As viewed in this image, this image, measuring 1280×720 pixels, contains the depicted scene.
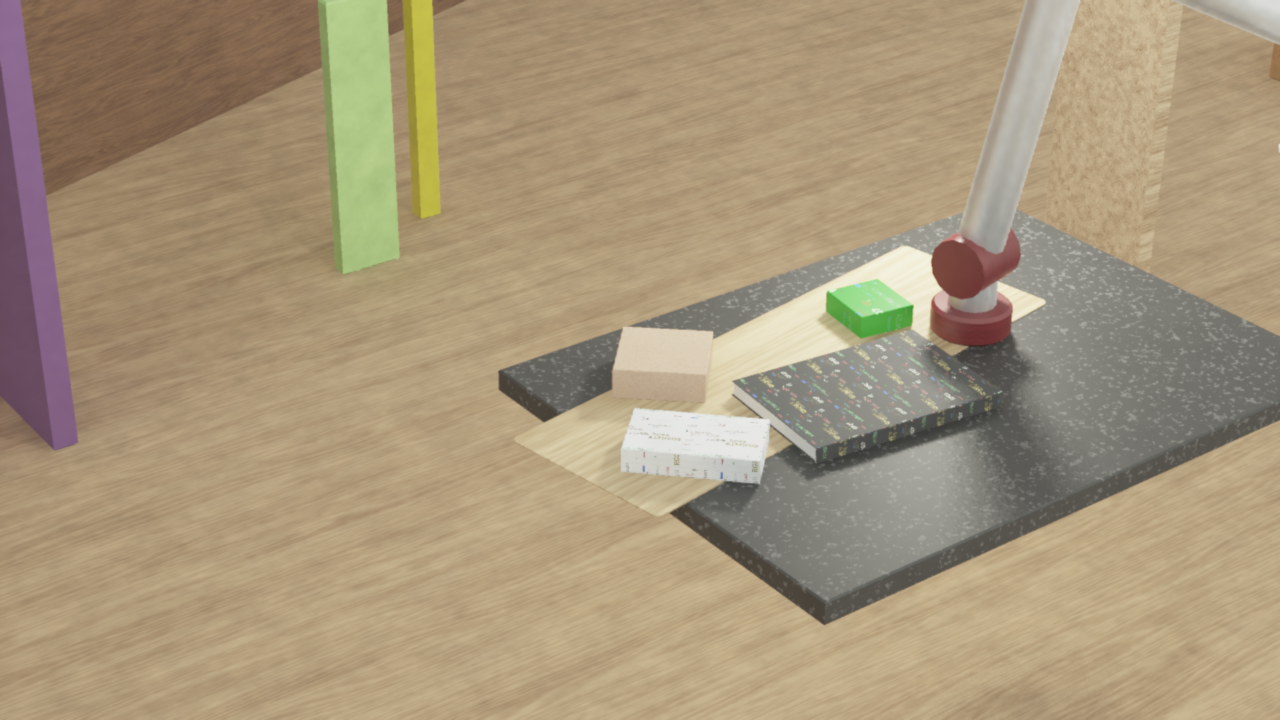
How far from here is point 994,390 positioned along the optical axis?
96.33 inches

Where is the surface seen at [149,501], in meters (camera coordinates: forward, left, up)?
(3.725, 0.802, -0.231)

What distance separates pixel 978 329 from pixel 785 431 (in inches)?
11.86

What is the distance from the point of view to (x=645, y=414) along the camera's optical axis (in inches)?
93.60

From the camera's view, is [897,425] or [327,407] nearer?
[897,425]

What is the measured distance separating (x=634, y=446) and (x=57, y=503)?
169.4 cm

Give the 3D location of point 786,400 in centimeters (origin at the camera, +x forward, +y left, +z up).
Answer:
(242.5, -15.6, -4.3)

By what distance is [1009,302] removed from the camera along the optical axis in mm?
2590

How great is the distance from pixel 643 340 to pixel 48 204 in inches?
100.92

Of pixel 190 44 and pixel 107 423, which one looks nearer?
pixel 107 423

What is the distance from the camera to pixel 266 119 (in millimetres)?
5135

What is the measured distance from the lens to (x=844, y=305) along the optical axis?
260.0 centimetres

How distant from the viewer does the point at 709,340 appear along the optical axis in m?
2.505

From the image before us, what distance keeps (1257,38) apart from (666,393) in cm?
359.8

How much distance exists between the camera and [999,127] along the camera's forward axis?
8.021 feet

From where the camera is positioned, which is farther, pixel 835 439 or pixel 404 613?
pixel 404 613

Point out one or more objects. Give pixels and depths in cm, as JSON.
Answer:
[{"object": "book", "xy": [866, 395], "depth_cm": 243.6}]

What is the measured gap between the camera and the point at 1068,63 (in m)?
3.675
